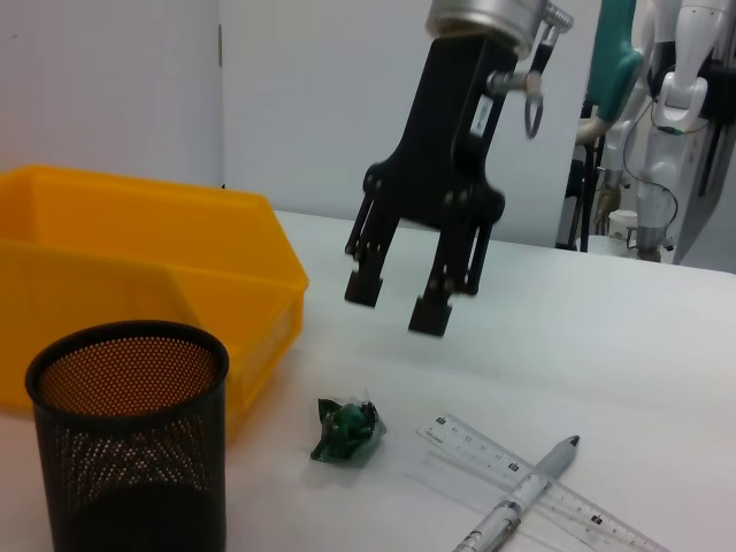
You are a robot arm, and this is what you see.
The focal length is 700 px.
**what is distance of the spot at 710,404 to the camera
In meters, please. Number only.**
0.50

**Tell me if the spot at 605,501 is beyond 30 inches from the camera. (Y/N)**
N

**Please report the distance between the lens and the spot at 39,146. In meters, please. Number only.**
0.53

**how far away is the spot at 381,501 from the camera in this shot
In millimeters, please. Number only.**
383

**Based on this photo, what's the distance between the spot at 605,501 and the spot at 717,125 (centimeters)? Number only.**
172

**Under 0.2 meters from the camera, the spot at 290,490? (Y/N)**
N

